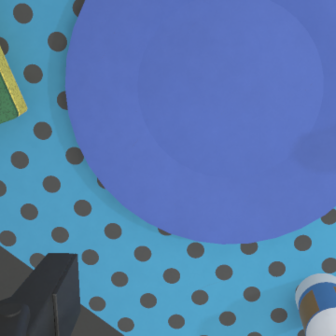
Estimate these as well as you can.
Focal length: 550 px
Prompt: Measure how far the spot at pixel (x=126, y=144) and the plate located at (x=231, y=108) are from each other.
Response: 8.5 cm

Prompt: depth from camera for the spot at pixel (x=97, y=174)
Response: 42.7 cm

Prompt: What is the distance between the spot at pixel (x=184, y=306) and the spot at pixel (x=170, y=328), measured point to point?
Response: 2.5 cm

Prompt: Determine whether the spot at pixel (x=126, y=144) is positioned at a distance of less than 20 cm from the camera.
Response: no

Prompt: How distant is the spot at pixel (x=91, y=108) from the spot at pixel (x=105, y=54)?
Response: 4.0 cm

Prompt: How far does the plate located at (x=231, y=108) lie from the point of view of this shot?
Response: 41.7 cm

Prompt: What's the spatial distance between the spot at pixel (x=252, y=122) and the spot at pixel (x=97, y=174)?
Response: 12.5 cm

